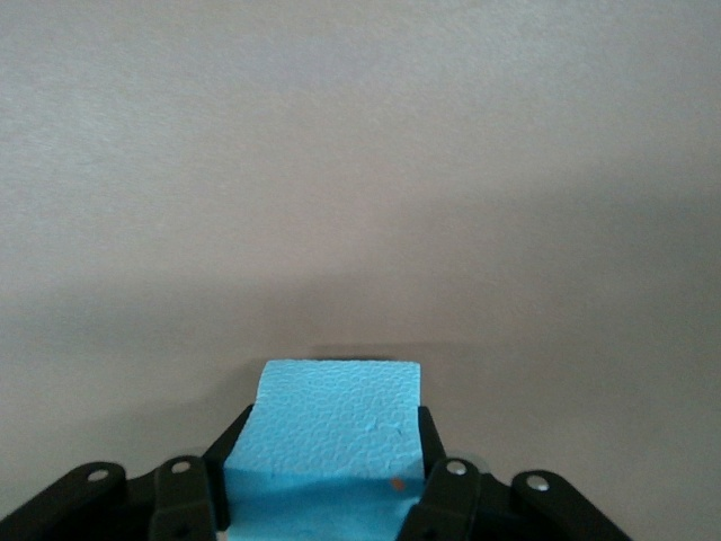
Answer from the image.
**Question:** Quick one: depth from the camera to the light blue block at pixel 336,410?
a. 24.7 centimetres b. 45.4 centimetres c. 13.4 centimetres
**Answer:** c

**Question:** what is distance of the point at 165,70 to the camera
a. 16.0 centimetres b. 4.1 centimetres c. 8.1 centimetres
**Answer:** a

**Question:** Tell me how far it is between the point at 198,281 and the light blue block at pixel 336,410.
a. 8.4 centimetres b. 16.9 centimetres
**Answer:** a

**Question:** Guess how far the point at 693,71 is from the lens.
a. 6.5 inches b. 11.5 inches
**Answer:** a

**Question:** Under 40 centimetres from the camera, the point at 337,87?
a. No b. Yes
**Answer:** b

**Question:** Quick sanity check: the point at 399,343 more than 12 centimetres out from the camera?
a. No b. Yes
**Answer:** b

